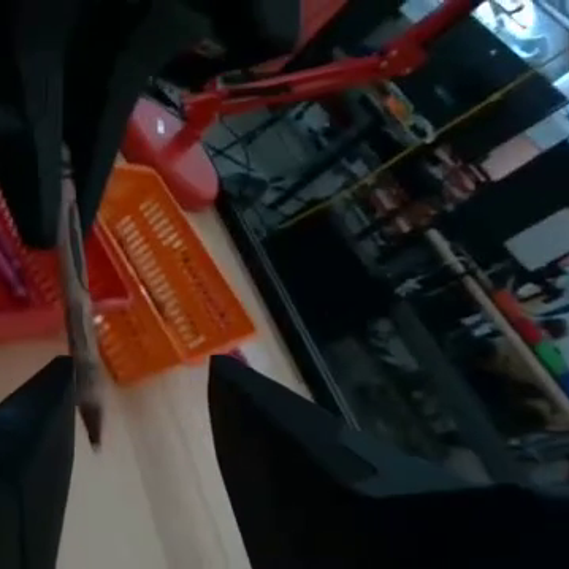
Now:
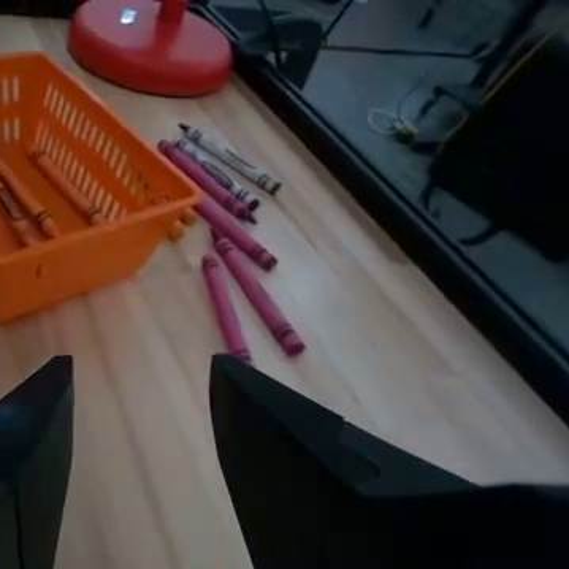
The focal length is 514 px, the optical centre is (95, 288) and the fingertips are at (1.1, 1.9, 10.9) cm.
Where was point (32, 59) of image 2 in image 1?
[149, 176]
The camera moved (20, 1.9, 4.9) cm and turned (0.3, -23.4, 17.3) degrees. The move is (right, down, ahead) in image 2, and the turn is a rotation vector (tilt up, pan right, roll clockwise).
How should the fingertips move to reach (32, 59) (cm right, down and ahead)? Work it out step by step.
In image 1: (149, 176)
Lens distortion: small
Without the rotation = (149, 176) rotated by (-0.3, 23.4, -17.3) degrees = (338, 119)
Shift in x = 338 − 32 = 306 px
Pixels from centre = 338 − 95 = 243 px
Depth = (focal length × move right − pixels from centre × move ahead) ÷ shift = (514 × 20 − 243 × 4.9) ÷ 306 = (10280 − 1190.7) ÷ 306 = 9089.3 ÷ 306 = 29.7 cm
Right of the camera = (x − centre x) × depth ÷ focal length = (32 − 95) × 29.7 ÷ 514 = -3.6 cm
Down from the camera = (y − centre y) × depth ÷ focal length = (59 − 288) × 29.7 ÷ 514 = -13.2 cm
From the fingertips = (right, down, depth) − fingertips = (-3.6, -13.2, 29.7) − (1.1, 1.9, 10.9) = (-4.7, -15.1, 18.8) cm
Is that point where the fingertips would close? no
